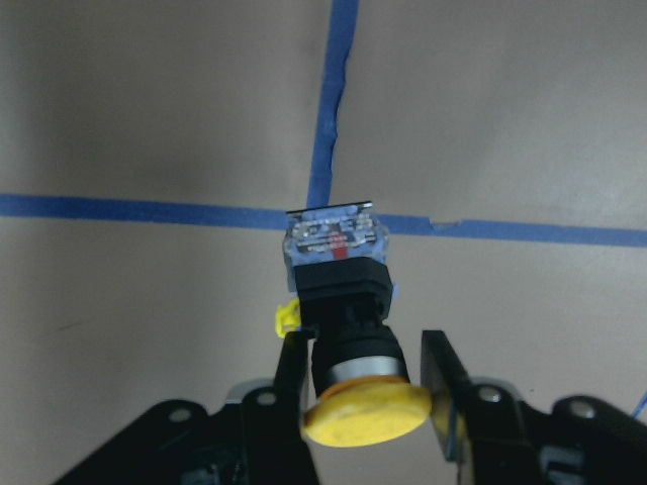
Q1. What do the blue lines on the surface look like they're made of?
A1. Adhesive tape, probably masking tape

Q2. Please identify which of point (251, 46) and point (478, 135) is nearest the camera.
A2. point (251, 46)

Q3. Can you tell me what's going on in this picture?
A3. A black gripper is around a dark object with a round yellow end, above a pale surface marked with strips of blue tape.

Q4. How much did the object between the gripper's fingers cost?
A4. The photo doesn't show its price, so I can't tell.

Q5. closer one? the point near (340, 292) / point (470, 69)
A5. point near (340, 292)

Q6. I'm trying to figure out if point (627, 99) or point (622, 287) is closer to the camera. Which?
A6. point (627, 99)

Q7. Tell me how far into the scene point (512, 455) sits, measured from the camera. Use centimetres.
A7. 8.1

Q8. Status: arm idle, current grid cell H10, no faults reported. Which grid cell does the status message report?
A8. Grid cell H10

